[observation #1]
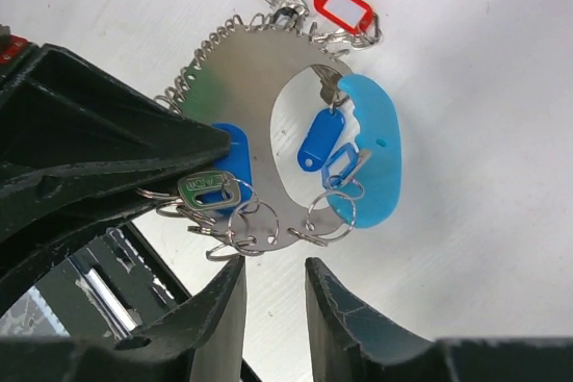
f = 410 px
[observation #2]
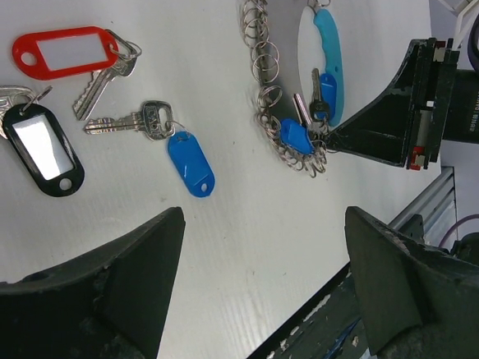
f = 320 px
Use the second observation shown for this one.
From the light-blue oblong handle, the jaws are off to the left as seen in the photo.
